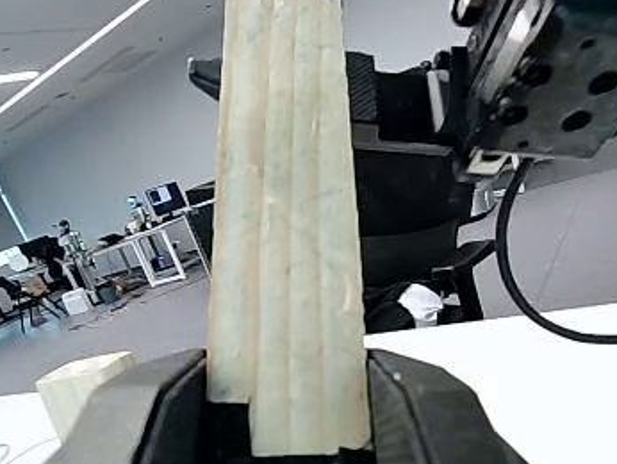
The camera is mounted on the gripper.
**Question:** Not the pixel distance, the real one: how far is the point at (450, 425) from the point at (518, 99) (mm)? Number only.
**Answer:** 97

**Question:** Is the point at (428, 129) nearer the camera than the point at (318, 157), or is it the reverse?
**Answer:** point at (318, 157)

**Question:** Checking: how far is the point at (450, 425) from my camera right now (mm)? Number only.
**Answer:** 65

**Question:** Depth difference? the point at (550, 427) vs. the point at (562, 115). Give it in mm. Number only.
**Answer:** 292

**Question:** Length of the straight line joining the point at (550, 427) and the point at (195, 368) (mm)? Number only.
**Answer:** 433

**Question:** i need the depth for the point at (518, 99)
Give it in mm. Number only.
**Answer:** 139

